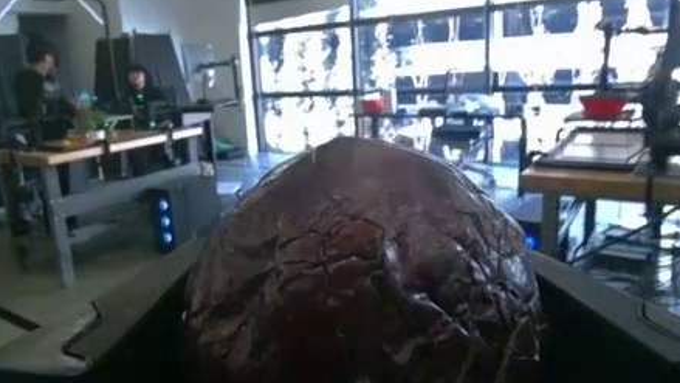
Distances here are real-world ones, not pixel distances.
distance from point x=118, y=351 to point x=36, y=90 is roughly three hundred eighty-three centimetres
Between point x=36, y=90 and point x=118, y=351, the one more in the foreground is point x=118, y=351.
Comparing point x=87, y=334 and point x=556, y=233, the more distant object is point x=556, y=233.
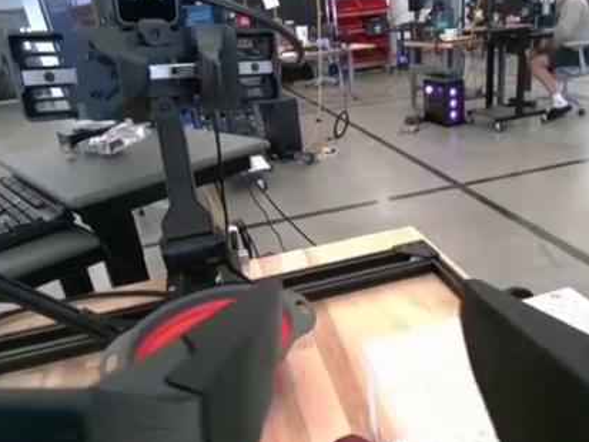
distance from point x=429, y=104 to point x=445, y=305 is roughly four hundred fifty-three centimetres
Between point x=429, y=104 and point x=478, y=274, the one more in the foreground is point x=478, y=274.
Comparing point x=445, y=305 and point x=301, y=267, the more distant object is point x=301, y=267.
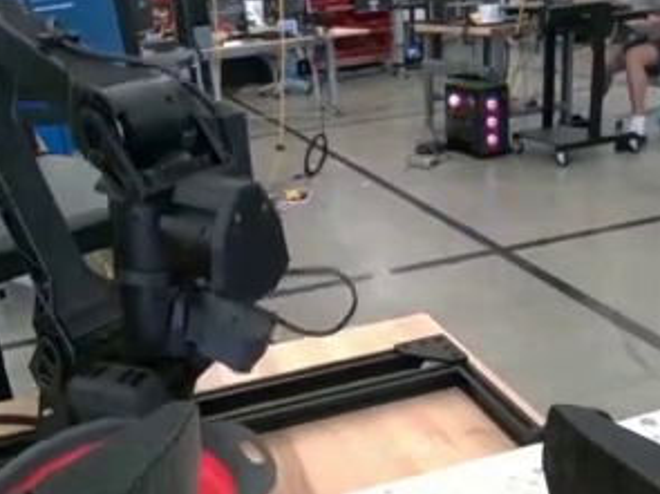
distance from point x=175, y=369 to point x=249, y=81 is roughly five hundred eighty centimetres
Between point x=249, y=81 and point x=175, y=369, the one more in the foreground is point x=175, y=369.
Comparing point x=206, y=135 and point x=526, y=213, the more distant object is point x=526, y=213.
